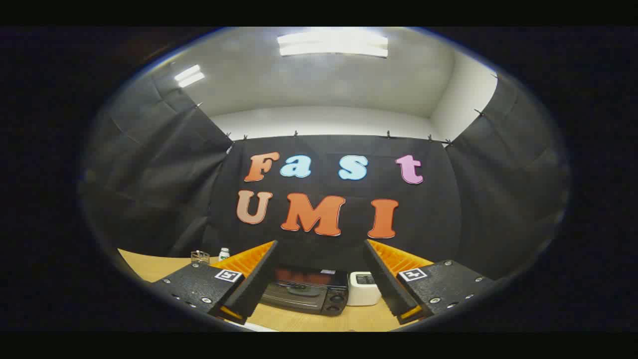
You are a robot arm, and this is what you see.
Q1. Tell me if the spot at pixel (377, 133) is nearer to the camera than 3000 mm.
A1. yes

Q2. Could you estimate how far the spot at pixel (273, 141) is from the camera, in mm?
A2. 1060 mm

Q3. How far would I have to move to get from the spot at pixel (328, 206) to the spot at pixel (246, 180) in a straight line, in mm?
A3. 767 mm

Q4. So how far away from us is the spot at pixel (336, 193) in this picture, in mm?
A4. 898 mm

Q5. What's the camera's distance to the spot at pixel (246, 180), in mm?
A5. 882 mm

Q6. Guess how far the spot at pixel (227, 105) is from the lens. Report lengths in mm.
A6. 1370 mm

Q7. Which one is more distant from the lens: the spot at pixel (383, 131) or the spot at pixel (328, 206)?
A7. the spot at pixel (383, 131)

